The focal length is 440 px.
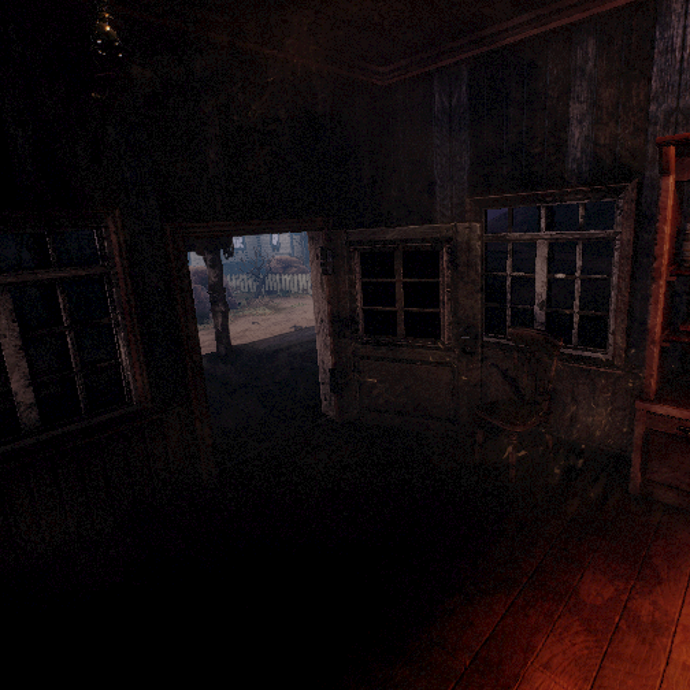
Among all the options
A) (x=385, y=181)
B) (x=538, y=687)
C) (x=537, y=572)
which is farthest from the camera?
(x=385, y=181)

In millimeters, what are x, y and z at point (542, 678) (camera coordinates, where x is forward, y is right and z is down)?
(2195, 967, 1618)

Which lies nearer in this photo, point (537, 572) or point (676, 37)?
point (537, 572)

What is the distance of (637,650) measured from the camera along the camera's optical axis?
230 centimetres

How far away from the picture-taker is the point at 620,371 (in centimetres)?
379

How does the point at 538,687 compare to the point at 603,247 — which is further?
the point at 603,247

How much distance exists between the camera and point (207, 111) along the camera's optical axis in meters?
3.61

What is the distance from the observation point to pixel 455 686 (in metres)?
2.22

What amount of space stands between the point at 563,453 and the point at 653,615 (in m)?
1.76

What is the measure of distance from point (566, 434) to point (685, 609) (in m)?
2.01

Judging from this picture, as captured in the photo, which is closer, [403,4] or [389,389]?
[403,4]

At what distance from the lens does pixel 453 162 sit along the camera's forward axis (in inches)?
180

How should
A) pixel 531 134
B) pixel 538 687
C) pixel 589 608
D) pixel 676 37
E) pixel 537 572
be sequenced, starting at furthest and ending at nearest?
pixel 531 134
pixel 676 37
pixel 537 572
pixel 589 608
pixel 538 687

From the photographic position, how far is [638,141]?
3.39 m

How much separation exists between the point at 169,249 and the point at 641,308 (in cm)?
399

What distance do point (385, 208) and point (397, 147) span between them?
720 mm

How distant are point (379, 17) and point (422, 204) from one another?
1913 millimetres

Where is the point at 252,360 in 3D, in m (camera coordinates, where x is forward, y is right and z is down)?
(7.76, -1.61, 0.25)

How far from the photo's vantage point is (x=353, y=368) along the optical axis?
492 centimetres

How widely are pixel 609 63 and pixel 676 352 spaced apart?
2.45m

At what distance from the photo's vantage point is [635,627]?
242 centimetres

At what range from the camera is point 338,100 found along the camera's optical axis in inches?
179

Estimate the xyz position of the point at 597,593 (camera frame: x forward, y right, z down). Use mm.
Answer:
(2648, 1509, 1475)
